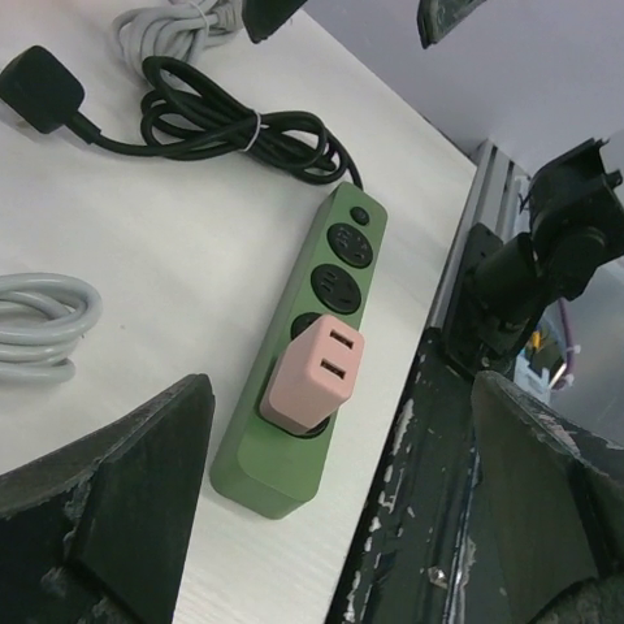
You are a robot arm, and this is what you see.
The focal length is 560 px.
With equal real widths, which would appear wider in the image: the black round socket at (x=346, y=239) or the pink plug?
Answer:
The pink plug.
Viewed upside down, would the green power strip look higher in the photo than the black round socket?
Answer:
Yes.
